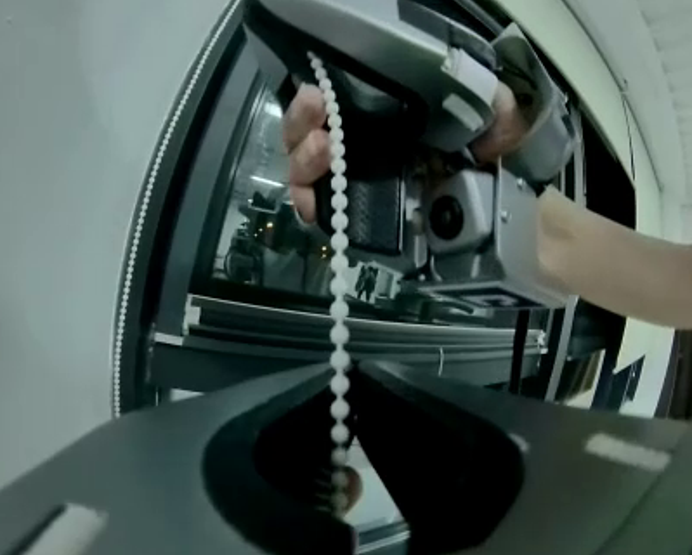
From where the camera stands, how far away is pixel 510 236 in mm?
103

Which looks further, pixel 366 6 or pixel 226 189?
pixel 226 189

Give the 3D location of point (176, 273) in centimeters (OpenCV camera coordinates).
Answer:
(-18.2, 0.0, 25.6)

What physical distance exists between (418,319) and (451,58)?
1.183ft

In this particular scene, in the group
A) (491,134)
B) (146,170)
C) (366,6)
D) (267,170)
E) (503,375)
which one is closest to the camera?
(366,6)

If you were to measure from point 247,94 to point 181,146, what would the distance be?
10.6 cm

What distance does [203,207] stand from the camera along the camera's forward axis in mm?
258

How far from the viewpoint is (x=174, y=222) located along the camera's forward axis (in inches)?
9.75

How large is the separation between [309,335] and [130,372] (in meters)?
0.207

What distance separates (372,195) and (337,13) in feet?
0.276

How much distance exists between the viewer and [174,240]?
0.250 m

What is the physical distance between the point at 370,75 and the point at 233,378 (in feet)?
1.082

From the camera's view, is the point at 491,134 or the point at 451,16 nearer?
the point at 491,134

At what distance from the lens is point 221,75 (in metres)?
0.238

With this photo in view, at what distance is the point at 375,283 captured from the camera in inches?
14.45

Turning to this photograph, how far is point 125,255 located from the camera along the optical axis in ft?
0.697

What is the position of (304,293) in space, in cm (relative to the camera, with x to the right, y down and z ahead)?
(-5.3, 2.1, 33.3)

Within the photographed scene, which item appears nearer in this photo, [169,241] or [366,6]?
[366,6]

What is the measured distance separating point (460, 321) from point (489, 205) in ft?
1.236

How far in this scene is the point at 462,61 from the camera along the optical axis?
0.281 ft

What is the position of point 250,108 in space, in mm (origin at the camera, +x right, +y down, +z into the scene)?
(-120, -203, 269)

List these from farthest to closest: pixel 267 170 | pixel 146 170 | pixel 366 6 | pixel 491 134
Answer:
1. pixel 267 170
2. pixel 146 170
3. pixel 491 134
4. pixel 366 6

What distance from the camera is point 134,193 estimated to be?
0.679 feet
